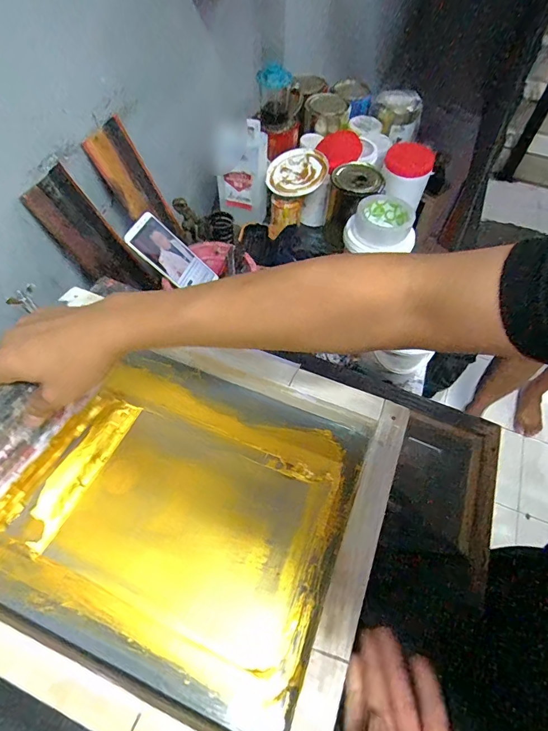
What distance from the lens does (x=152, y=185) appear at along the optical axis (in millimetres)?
716

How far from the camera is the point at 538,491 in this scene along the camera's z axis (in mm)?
1372

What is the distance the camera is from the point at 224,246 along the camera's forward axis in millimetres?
685

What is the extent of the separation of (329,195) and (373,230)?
8.30 inches

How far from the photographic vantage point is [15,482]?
37.5 cm

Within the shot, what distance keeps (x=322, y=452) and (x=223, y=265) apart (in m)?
0.389

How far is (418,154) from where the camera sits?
808 millimetres

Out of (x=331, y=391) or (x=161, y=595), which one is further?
(x=331, y=391)

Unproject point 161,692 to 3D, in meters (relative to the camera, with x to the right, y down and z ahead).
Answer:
(-0.095, 0.275, 0.333)

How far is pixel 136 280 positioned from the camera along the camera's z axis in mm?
681

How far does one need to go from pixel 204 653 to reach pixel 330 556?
14.1cm

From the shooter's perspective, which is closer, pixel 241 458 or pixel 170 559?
pixel 170 559

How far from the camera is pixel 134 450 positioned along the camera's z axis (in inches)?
17.41

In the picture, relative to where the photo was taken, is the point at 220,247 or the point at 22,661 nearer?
the point at 22,661

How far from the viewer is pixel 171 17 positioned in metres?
0.743

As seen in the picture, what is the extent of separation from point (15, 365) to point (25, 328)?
31 millimetres

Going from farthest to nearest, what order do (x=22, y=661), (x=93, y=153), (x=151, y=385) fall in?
(x=93, y=153)
(x=151, y=385)
(x=22, y=661)

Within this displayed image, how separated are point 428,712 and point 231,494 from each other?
0.237m

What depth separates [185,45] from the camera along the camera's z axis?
2.515 ft

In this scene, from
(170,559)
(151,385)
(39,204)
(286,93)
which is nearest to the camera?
(170,559)

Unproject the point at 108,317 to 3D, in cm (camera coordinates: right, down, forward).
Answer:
(-13.3, -3.9, 31.7)

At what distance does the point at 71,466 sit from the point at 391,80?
3.518 feet

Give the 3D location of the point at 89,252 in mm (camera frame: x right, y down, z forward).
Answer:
(-286, -175, 614)
